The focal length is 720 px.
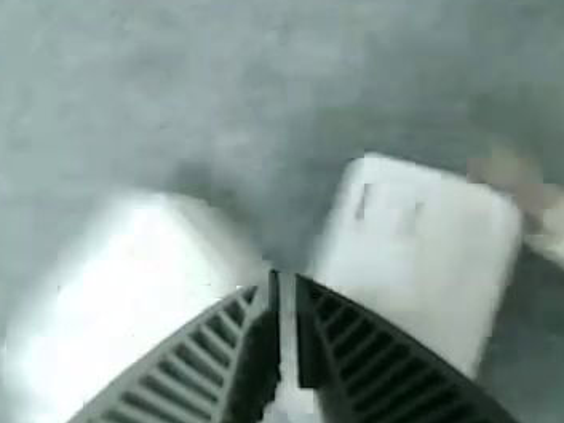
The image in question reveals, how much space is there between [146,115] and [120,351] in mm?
53

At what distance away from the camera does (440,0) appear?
5.74 inches

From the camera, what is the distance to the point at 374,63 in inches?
5.92

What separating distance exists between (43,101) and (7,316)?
52mm

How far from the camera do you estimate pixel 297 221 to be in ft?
0.514

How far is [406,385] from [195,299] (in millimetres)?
58

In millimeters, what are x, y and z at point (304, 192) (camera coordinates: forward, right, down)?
(156, 5, -4)

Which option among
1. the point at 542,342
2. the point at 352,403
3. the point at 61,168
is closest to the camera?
the point at 352,403

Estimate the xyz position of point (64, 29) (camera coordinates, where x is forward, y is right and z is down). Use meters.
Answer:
(0.175, -0.051, -0.043)

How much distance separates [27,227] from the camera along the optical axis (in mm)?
179

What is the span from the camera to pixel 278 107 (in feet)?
0.517

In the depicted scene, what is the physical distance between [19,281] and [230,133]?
63 mm

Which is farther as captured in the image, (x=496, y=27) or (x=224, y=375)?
(x=496, y=27)

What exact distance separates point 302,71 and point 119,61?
0.044m

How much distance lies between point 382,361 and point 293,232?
0.060 m

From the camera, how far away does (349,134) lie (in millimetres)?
153

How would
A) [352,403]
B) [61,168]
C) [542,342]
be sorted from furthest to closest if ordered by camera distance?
1. [61,168]
2. [542,342]
3. [352,403]

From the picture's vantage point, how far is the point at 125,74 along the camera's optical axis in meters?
0.169

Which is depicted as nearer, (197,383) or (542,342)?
(197,383)

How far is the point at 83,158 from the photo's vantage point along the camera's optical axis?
17.3cm

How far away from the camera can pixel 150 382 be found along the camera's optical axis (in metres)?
0.100

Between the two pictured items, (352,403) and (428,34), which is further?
(428,34)

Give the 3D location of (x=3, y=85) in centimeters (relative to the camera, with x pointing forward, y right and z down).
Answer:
(18.0, -6.6, -3.0)
